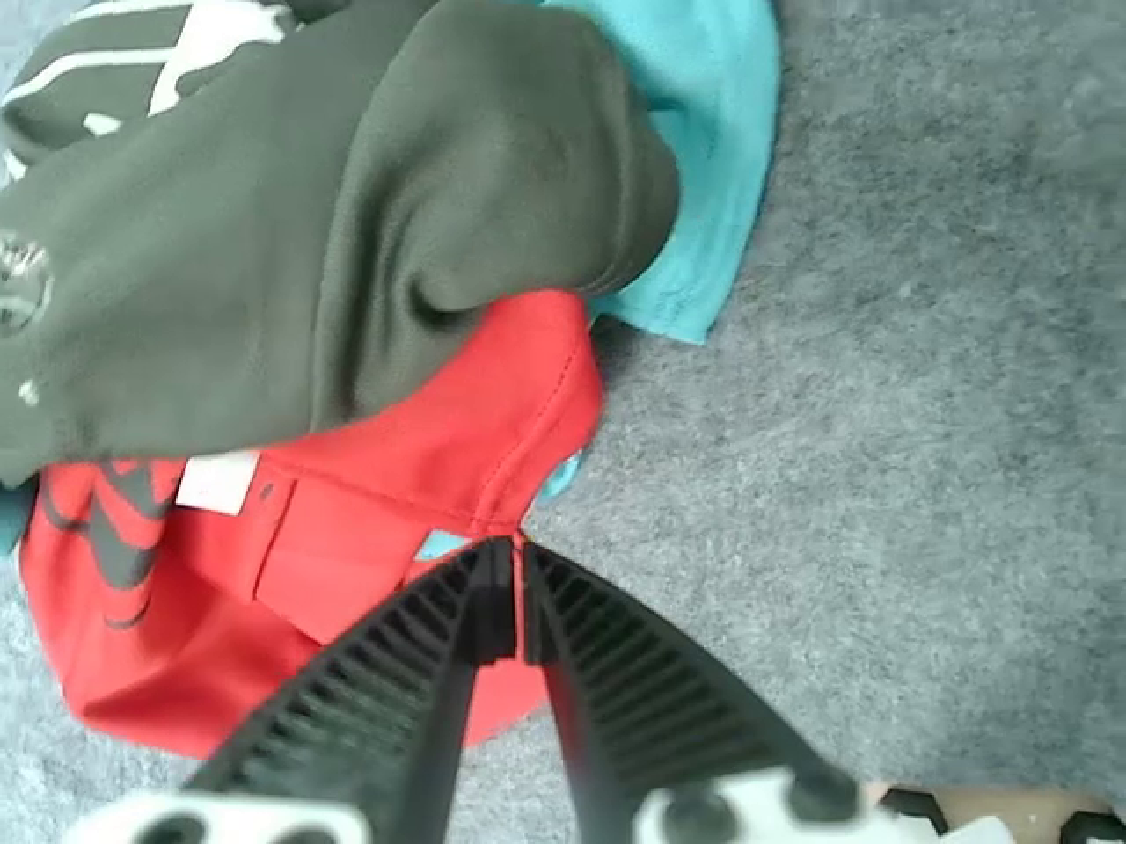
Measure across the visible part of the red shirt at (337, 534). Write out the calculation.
Real size ≈ 16.9 cm
Opposite edges: (44, 643), (587, 443)
Apparent size = sqrt((587 - 44)^2 + (643 - 443)^2) = 579 px
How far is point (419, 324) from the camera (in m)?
0.174
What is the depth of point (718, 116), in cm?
21.9
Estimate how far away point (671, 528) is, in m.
0.257
